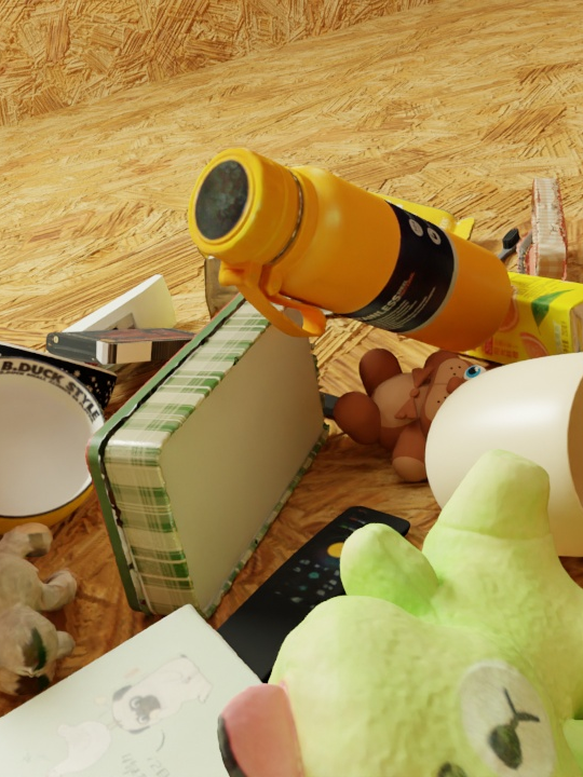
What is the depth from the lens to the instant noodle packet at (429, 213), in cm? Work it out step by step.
Edges: (204, 300), (473, 218)
Actual span parallel to the image plane: about 25.8 cm
Apparent span = sqrt((473 - 204)^2 + (300 - 218)^2) = 281 px
Focal length: about 990 px
Distance = focal length * actual span / apparent span = 990 * 25.8 / 281 = 90.9 cm
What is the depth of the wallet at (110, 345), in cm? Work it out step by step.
Edges: (46, 348), (190, 340)
Actual span parallel to the image plane: about 11.8 cm
Apparent span = sqrt((190 - 46)^2 + (348 - 340)^2) = 144 px
Distance = focal length * actual span / apparent span = 990 * 11.8 / 144 = 81.1 cm
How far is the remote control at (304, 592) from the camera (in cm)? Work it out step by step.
Edges: (379, 511), (240, 657)
Actual span parallel to the image plane: about 10.3 cm
Apparent span = sqrt((379 - 240)^2 + (657 - 511)^2) = 202 px
Distance = focal length * actual span / apparent span = 990 * 10.3 / 202 = 50.5 cm
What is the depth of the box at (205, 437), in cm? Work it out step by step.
Edges: (306, 338), (129, 604)
Actual span parallel to the image plane: about 18.7 cm
Apparent span = sqrt((306 - 129)^2 + (604 - 338)^2) = 320 px
Distance = focal length * actual span / apparent span = 990 * 18.7 / 320 = 57.9 cm
